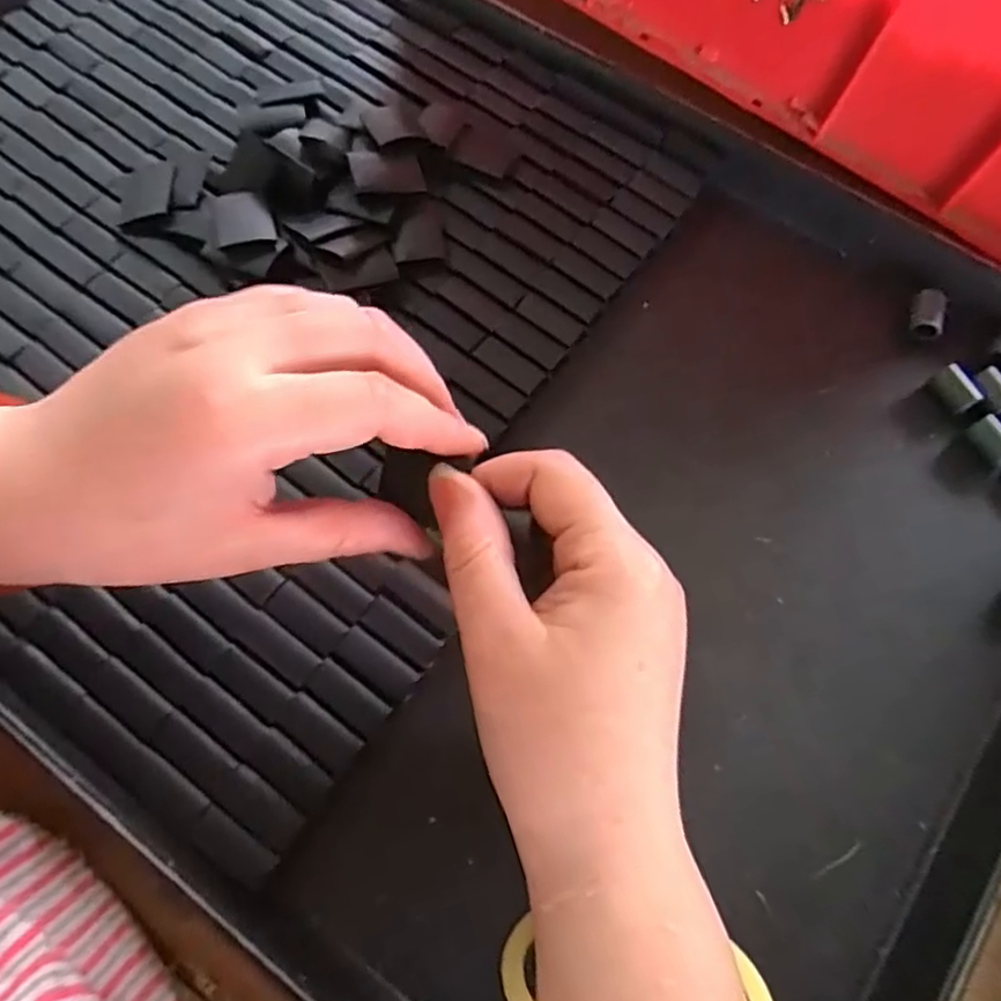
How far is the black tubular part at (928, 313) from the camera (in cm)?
34.1
